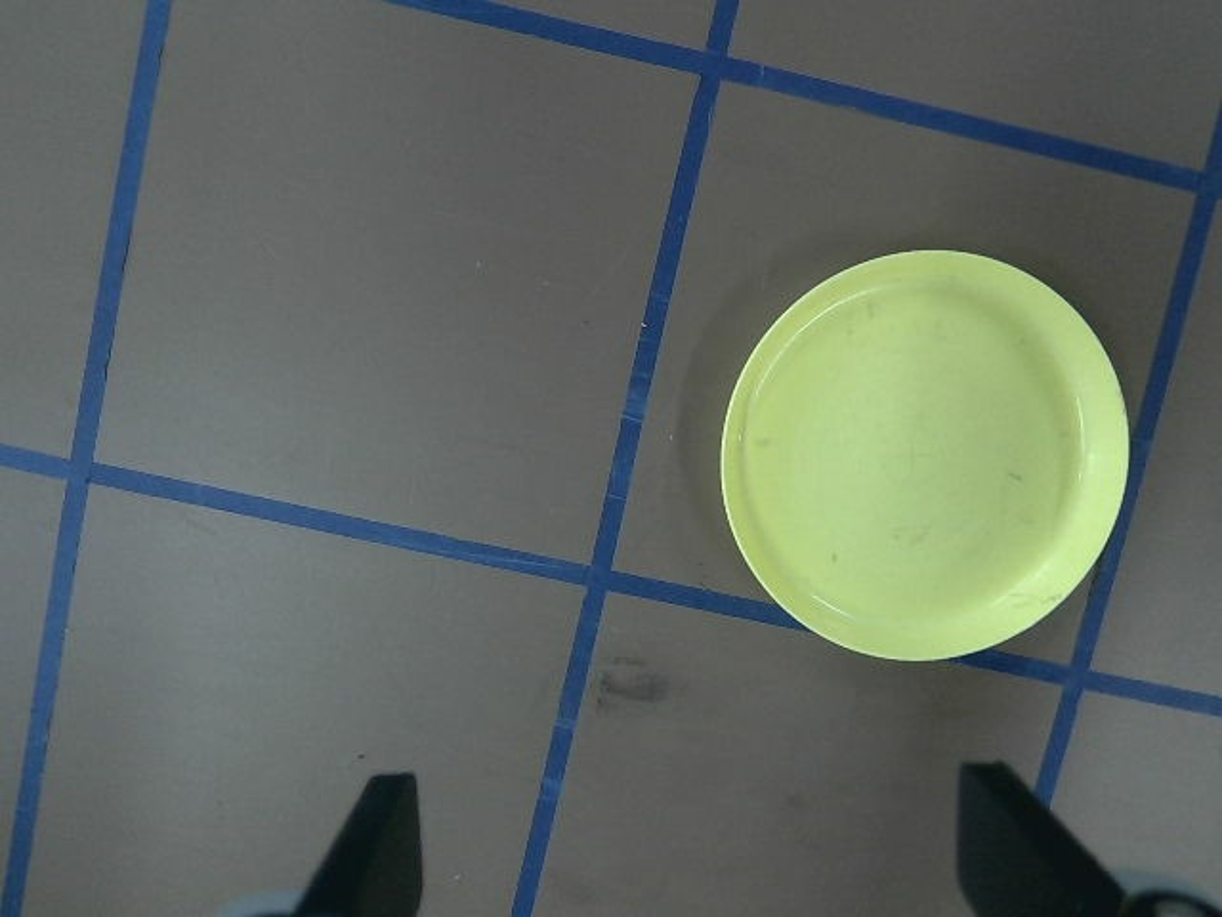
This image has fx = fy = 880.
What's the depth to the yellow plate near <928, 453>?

409 mm.

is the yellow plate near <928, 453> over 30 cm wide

No.

